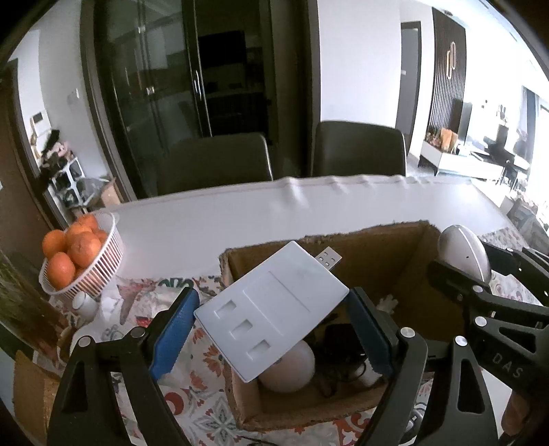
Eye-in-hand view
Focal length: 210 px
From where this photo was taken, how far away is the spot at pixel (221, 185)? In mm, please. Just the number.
596
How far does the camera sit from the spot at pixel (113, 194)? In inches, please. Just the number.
51.3
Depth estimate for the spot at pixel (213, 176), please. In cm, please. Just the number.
58.7
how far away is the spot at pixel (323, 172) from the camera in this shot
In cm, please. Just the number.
73.5
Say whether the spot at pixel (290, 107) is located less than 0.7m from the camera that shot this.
no
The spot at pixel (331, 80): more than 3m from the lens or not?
no
